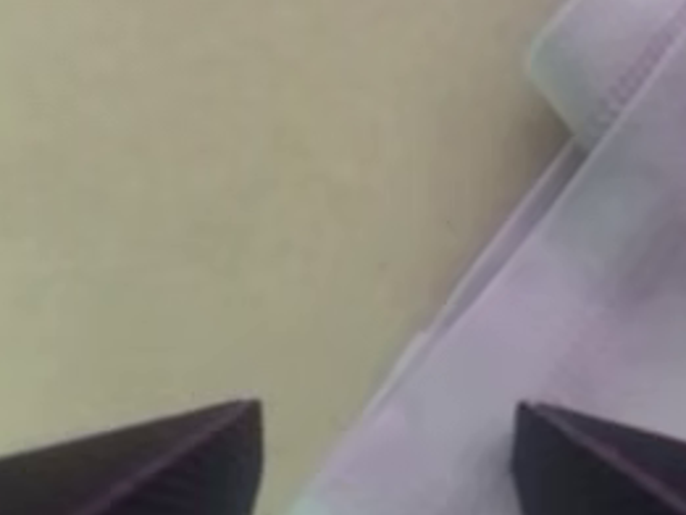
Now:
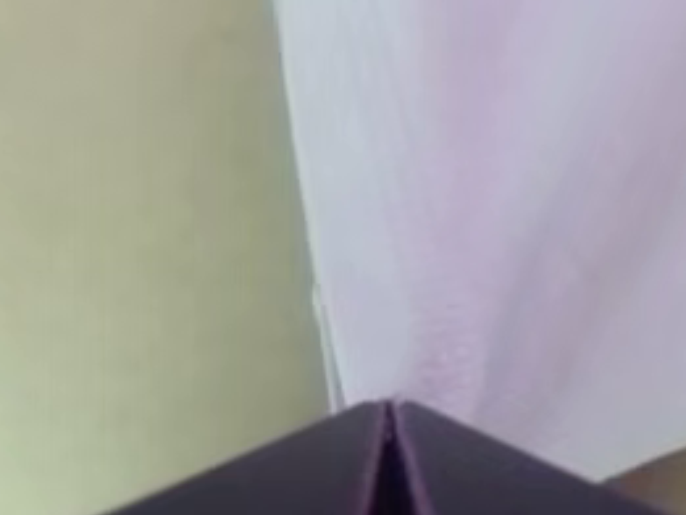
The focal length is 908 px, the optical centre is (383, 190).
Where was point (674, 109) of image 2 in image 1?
out of view
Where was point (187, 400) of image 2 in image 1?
out of view
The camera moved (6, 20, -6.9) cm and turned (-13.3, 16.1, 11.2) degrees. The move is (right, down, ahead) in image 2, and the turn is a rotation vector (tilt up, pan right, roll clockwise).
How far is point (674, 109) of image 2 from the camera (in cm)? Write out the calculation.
Same point in image 1: out of view, so can't triangulate
Depth by eye ≈ 21.4 cm
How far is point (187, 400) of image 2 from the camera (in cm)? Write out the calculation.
Same point in image 1: out of view, so can't triangulate
Depth by eye ≈ 21.3 cm
